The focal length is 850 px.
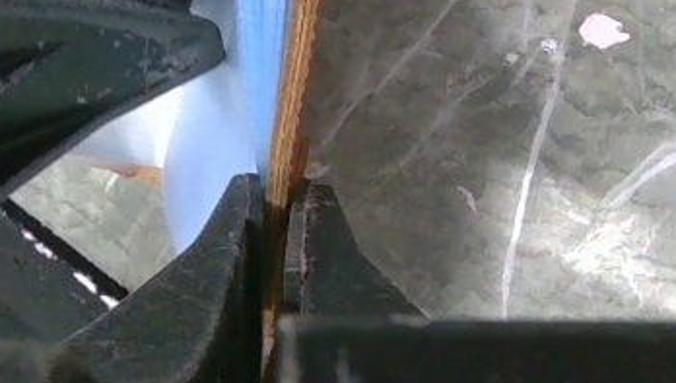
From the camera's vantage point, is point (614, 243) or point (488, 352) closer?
point (488, 352)

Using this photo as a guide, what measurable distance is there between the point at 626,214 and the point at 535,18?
0.041 metres

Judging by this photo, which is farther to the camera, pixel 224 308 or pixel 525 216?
pixel 525 216

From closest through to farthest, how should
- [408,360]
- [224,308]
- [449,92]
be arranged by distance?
1. [408,360]
2. [224,308]
3. [449,92]

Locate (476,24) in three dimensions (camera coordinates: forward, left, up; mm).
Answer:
(164, -27, 33)

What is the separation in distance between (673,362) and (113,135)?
0.198 meters

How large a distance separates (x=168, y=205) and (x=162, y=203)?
0.024m

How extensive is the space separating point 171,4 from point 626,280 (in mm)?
104

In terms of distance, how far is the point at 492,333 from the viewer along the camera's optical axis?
0.035 metres

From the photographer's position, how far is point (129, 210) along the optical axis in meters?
0.253

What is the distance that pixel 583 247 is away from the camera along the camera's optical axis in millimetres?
168

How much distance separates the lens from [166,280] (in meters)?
0.099

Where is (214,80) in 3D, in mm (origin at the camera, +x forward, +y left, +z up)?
(181, 27, 24)

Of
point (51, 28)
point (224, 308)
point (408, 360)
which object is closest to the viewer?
point (408, 360)

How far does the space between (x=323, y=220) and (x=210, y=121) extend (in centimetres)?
7.2

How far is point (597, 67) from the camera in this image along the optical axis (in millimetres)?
153

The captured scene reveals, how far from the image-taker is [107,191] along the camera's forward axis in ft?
0.842

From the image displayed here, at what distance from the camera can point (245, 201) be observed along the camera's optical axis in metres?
0.130

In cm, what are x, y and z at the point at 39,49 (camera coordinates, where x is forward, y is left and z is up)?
(15.1, 5.4, 2.6)

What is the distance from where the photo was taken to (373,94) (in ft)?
0.606

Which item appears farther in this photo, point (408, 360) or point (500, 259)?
point (500, 259)

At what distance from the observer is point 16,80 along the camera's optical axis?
0.504 ft

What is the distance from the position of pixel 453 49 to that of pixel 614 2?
0.034 metres
